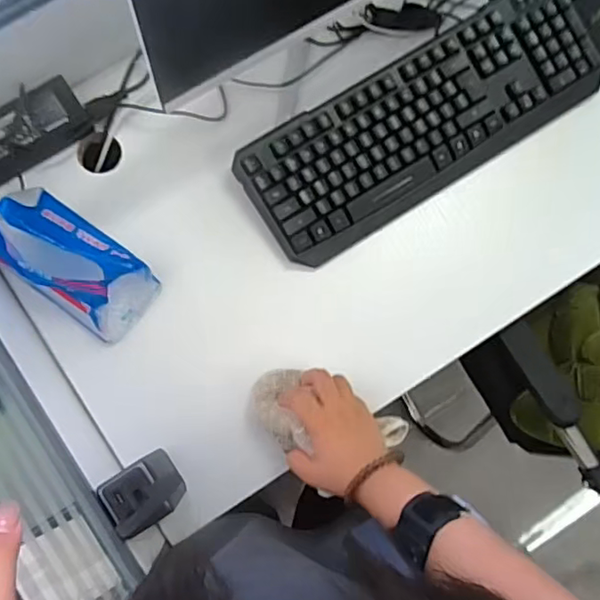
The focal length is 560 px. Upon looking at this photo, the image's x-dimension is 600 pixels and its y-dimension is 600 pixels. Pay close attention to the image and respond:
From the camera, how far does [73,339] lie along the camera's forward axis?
0.600 metres

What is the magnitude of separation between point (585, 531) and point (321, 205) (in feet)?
4.369

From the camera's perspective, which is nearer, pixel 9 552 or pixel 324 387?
pixel 9 552

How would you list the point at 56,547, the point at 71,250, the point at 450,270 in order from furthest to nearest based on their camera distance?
the point at 450,270, the point at 71,250, the point at 56,547

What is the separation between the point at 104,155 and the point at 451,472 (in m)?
1.185

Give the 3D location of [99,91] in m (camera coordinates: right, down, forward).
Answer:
(-0.234, -0.240, 0.663)

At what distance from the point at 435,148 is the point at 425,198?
0.055 meters

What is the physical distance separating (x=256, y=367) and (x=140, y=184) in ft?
0.805

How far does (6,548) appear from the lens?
0.248 metres

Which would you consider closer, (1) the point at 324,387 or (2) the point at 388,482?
(2) the point at 388,482

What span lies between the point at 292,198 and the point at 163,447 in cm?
30.7

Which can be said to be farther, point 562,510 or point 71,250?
point 562,510

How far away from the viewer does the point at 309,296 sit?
25.35 inches

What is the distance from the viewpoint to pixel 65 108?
2.049 feet

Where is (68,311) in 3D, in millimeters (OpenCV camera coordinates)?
(-252, 13, 599)

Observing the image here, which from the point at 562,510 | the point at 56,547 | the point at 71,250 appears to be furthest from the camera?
the point at 562,510

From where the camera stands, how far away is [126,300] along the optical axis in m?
0.607

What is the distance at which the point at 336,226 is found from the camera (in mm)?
640

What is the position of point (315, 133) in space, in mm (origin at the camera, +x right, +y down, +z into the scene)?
(15, -181, 639)

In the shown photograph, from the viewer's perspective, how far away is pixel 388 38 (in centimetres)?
70.8

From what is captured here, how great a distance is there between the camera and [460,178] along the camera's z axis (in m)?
0.677

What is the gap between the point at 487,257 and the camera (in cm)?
66.1

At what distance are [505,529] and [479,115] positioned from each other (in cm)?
114.9
